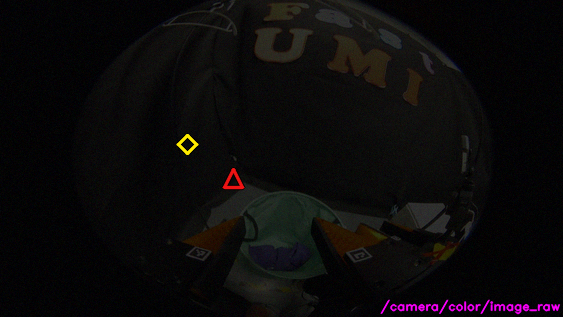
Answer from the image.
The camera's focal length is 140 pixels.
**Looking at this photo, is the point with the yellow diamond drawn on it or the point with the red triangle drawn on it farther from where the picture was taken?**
the point with the red triangle drawn on it

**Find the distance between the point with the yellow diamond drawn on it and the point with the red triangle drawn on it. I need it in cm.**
approx. 53.9 cm

